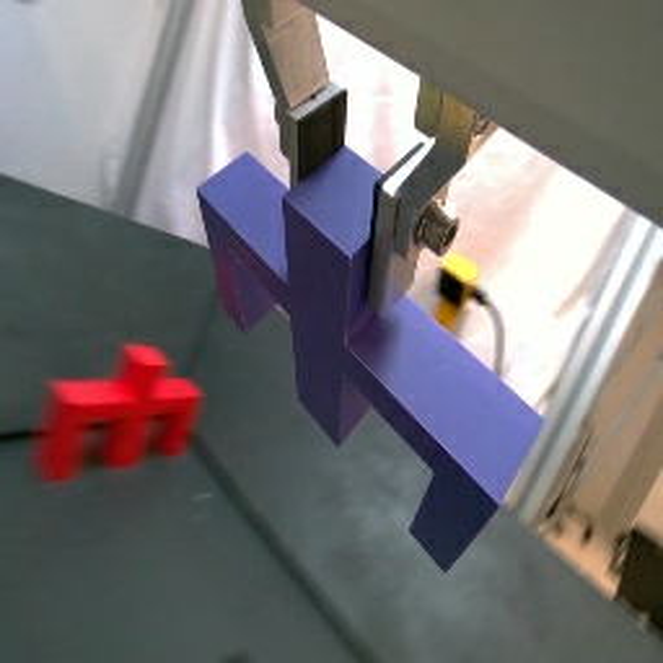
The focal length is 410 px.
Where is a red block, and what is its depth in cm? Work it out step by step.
Pixel: (141, 397)
Edge pixels: (44, 422), (199, 390)
Span in pixels = √((199 − 44)² + (422 − 390)²) = 158 px
Physical span ≈ 16.2 cm
Depth = focal length × physical span ÷ span in pixels = 410 × 16.2 ÷ 158 = 42.0 cm
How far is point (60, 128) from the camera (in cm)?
82.7
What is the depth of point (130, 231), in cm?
54.2
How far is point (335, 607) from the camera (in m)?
0.433
